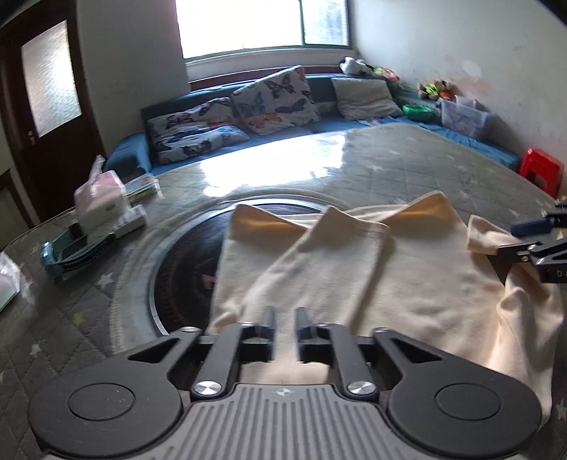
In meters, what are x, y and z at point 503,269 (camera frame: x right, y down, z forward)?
(0.237, 0.021, 0.214)

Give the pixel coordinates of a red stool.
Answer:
[540, 170]

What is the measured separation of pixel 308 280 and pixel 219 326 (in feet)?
0.297

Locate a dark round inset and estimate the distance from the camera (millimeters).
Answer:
[184, 269], 272 millimeters

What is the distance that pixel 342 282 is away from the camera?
0.235m

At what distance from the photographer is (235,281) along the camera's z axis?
249 mm

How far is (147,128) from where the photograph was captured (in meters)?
1.551

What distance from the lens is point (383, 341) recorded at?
8.4cm

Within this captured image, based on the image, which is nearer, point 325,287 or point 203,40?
point 325,287

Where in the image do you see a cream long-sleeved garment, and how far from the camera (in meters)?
(407, 279), 0.227 meters

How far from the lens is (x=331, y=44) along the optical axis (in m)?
2.450

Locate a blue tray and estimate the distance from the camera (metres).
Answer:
(81,240), 0.307 metres

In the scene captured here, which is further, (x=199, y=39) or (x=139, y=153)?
(x=199, y=39)

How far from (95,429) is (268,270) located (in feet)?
0.727

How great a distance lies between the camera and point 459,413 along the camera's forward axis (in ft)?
0.140

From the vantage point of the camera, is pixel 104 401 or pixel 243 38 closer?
pixel 104 401

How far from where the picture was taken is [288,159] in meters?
0.468

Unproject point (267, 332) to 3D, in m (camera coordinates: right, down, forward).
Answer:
(-0.008, 0.036, 0.109)

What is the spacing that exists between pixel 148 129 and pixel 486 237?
1955 mm

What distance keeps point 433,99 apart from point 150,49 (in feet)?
7.863

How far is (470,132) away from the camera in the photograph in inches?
59.95
